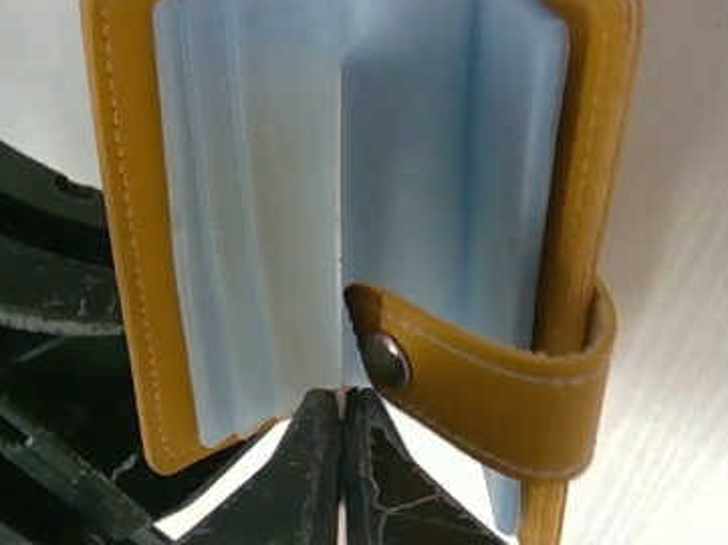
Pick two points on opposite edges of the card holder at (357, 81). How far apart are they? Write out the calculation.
True span ≈ 7.6 cm
Edge pixels: (107, 205), (597, 245)
Span in the image = sqrt((597 - 107)^2 + (245 - 205)^2) = 492 px
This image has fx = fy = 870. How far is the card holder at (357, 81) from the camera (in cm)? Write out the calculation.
Depth = focal length * true span / span in the image = 870 * 7.6 / 492 = 13.4 cm
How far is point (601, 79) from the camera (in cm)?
11.7
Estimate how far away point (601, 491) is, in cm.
21.3
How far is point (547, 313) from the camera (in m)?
0.13
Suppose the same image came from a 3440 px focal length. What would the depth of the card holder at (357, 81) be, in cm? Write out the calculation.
Depth = focal length * true span / span in the image = 3440 * 7.6 / 492 = 53.1 cm
